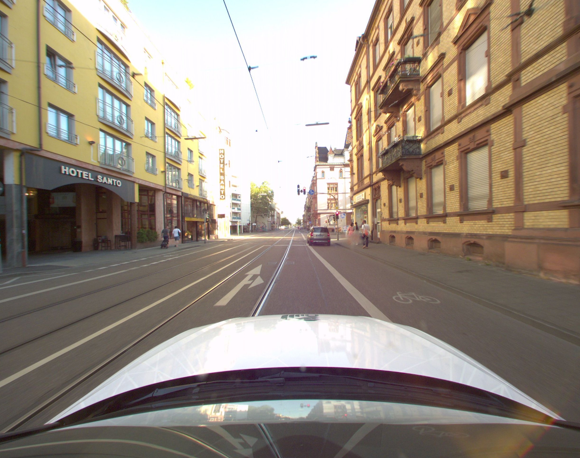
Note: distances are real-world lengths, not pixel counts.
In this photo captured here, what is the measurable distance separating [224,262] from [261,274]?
2.97m

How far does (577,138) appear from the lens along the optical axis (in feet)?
15.8

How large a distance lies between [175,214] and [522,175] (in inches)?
976

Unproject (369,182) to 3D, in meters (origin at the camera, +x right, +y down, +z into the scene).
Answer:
(6.46, -3.75, 18.46)

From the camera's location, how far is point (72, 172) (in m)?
12.6

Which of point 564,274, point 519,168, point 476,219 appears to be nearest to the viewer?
point 564,274

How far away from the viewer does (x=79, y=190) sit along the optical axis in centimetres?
1711

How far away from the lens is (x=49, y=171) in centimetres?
1146

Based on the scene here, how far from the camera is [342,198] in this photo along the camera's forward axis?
190 feet

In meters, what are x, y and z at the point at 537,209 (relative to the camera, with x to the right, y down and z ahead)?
(6.18, -0.46, 5.55)

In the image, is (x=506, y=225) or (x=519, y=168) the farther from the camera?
(x=506, y=225)

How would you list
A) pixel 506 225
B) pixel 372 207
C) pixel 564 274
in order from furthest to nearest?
pixel 372 207 > pixel 506 225 > pixel 564 274

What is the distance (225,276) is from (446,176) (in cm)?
932

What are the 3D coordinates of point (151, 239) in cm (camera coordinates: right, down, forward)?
(-1131, 84, 1932)

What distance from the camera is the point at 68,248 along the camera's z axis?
15.9m

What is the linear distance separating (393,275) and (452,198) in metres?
4.48

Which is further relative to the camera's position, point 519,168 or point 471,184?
point 471,184

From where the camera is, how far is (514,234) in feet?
20.1

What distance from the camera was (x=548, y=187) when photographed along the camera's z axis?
5.29 m

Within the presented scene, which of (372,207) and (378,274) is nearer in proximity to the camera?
(378,274)

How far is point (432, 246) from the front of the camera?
34.2 feet

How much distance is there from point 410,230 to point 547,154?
714 centimetres

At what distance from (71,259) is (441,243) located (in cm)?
1676
